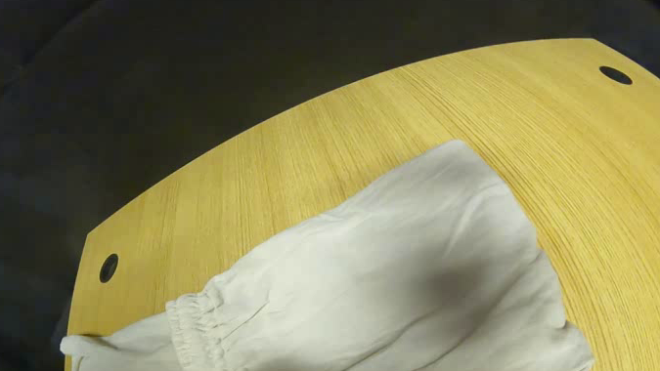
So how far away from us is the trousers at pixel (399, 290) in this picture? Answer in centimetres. 18.8
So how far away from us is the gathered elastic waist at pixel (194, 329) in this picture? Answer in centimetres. 19.8
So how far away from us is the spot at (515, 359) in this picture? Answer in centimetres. 12.8
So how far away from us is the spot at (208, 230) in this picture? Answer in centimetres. 35.6
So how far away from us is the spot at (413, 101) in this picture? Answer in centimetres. 37.0
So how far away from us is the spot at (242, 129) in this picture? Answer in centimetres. 46.3
